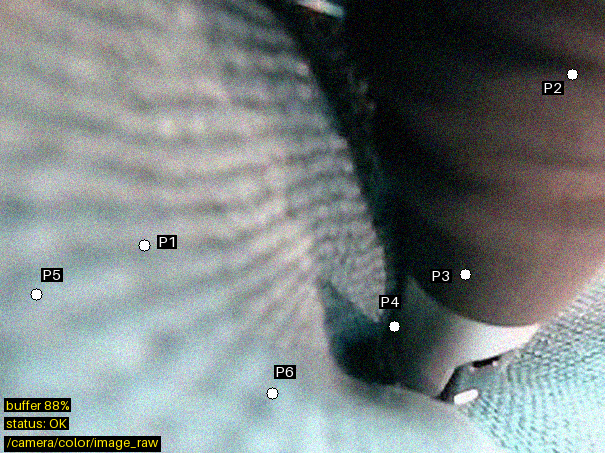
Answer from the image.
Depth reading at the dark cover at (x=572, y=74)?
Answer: 5.1 centimetres
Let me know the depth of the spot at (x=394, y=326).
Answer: 7.3 centimetres
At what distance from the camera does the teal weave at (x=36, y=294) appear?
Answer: 3.6 centimetres
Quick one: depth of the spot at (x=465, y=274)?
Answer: 6.6 centimetres
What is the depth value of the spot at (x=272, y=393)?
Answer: 4.5 centimetres
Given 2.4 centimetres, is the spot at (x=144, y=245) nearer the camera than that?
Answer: No
